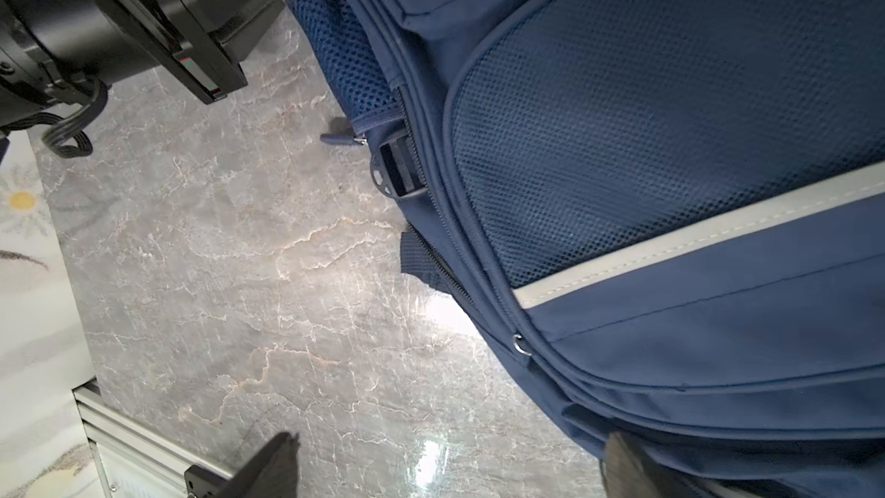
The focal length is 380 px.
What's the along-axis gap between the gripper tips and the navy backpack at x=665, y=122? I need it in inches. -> About 2.7 inches.
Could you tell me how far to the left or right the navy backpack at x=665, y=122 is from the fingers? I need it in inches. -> 2.9 inches right.
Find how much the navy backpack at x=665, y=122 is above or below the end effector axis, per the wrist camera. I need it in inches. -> 2.5 inches up.
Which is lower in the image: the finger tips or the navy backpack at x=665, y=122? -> The finger tips.
